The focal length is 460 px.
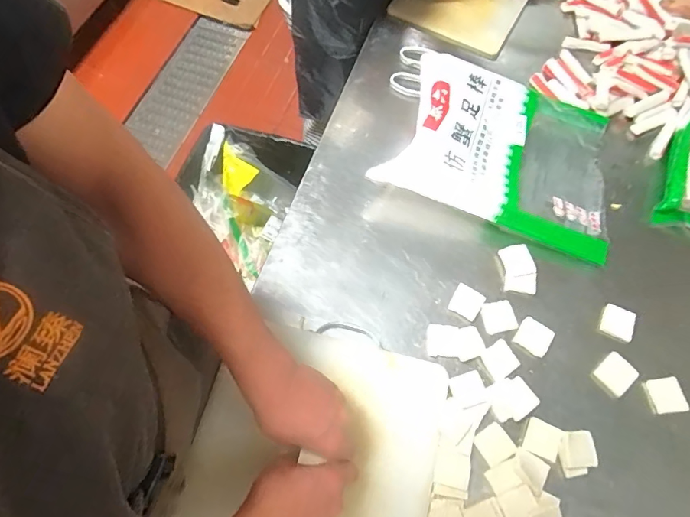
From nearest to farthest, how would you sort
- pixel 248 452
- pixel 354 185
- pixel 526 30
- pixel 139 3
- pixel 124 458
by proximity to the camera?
pixel 124 458
pixel 248 452
pixel 354 185
pixel 526 30
pixel 139 3

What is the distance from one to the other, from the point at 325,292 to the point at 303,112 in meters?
0.66

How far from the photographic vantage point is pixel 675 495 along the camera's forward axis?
22.97 inches

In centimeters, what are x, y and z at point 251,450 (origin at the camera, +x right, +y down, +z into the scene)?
(-11.8, 24.1, 58.3)

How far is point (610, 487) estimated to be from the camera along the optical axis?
586mm

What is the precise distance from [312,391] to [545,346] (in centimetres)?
36.5

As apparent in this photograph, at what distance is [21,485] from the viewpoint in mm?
216

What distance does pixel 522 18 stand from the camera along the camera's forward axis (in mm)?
946

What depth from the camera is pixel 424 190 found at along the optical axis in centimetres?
70.2

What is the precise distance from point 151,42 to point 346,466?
2158 mm

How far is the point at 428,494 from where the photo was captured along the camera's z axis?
22.18 inches

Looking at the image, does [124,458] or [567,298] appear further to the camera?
[567,298]

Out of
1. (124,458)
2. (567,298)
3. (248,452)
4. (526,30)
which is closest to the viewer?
(124,458)

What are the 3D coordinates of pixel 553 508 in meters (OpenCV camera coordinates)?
(0.252, 0.303, 0.560)

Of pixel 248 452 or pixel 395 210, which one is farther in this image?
pixel 395 210

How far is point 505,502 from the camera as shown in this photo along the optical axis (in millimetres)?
564

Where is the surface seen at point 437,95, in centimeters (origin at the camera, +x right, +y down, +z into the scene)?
(14.5, -25.3, 72.0)

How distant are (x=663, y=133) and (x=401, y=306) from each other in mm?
573

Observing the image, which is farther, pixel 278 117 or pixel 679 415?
pixel 278 117

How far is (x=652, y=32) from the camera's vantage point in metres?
0.87

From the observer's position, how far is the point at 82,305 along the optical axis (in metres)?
0.24

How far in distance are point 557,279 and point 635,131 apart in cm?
35.6
